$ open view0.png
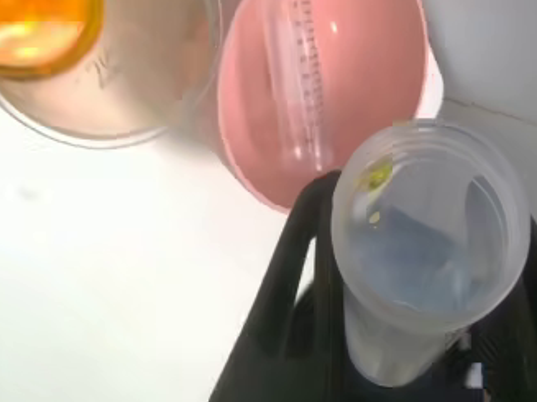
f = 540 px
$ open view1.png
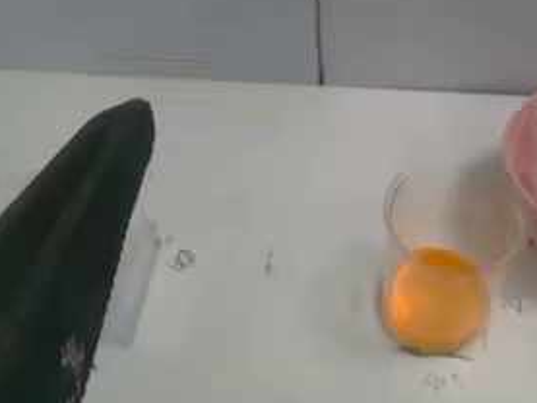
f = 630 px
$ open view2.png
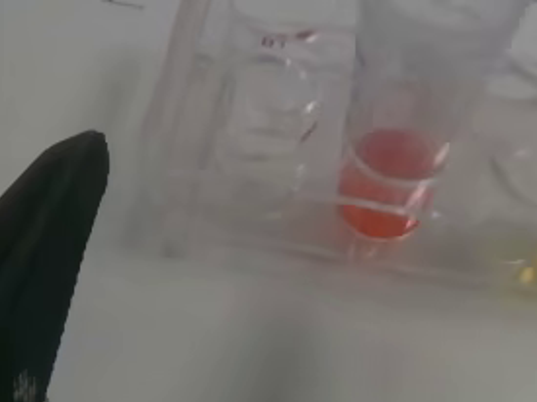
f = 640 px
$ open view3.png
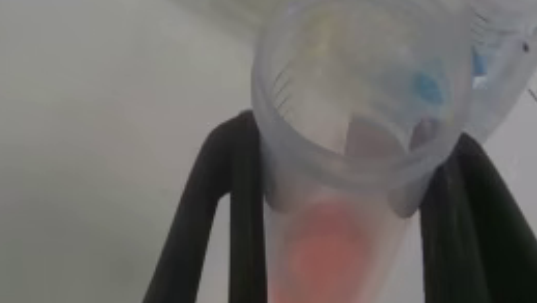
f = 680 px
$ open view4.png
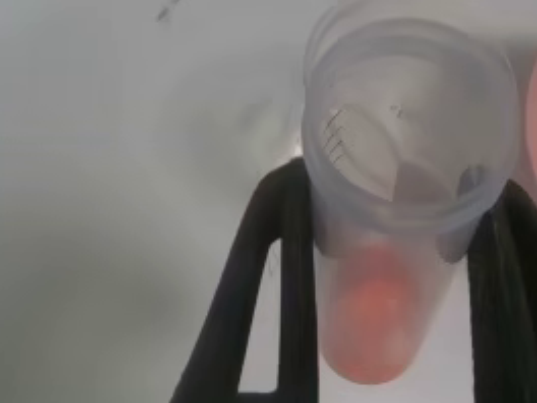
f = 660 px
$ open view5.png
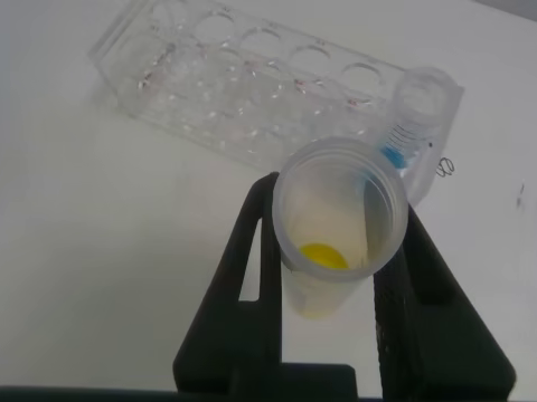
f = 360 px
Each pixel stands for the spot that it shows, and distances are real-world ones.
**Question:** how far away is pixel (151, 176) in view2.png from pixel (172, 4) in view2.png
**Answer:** 0.079 meters.

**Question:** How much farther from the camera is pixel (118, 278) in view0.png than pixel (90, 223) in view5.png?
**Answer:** 0.047 meters.

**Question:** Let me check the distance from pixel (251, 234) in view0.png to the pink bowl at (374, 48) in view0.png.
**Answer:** 0.152 meters.

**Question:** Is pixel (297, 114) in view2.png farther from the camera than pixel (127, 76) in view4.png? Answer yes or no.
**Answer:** No.

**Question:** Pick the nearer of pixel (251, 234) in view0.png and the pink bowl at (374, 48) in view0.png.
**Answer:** The pink bowl at (374, 48) in view0.png.

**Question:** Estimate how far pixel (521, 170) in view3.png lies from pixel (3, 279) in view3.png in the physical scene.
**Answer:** 0.248 meters.

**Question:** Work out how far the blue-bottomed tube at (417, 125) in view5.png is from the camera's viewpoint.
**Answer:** 0.167 meters.

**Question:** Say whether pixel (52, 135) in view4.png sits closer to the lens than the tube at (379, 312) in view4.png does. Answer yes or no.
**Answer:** No.

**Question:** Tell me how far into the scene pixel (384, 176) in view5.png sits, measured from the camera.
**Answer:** 0.095 meters.

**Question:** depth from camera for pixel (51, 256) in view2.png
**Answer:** 0.095 meters.

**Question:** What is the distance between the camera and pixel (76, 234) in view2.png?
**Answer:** 0.105 meters.

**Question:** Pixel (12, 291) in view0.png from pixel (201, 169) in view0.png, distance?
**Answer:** 0.119 meters.

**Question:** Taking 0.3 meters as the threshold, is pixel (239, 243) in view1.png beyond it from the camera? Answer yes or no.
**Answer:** Yes.

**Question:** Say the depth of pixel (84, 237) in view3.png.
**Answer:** 0.310 meters.

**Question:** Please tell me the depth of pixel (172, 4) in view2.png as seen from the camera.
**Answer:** 0.261 meters.

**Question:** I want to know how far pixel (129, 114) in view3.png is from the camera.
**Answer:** 0.330 meters.

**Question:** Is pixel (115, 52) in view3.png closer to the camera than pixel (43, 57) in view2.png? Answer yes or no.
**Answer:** No.

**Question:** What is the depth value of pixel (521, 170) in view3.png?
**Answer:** 0.325 meters.

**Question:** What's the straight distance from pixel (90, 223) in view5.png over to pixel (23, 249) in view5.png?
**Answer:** 0.051 meters.

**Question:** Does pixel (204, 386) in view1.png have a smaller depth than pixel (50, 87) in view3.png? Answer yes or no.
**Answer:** No.

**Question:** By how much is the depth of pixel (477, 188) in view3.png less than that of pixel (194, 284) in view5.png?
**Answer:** 0.159 meters.

